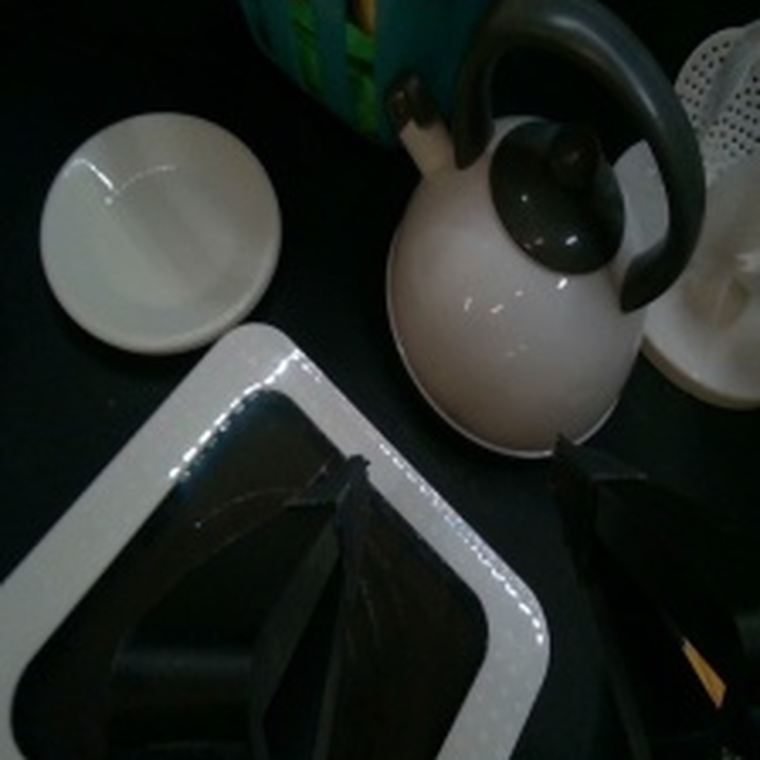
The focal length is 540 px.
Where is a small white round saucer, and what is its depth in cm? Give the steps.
Pixel: (161, 225)
Opposite edges: (77, 150), (242, 315)
Span in the image = sqrt((242 - 77)^2 + (315 - 150)^2) = 233 px
Actual span ≈ 10.2 cm
Depth = focal length * actual span / span in the image = 540 * 10.2 / 233 = 23.6 cm
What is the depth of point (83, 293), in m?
0.230
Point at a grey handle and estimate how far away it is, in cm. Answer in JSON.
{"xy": [666, 140], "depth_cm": 16.9}
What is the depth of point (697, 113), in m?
0.287
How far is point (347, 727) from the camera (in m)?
0.174
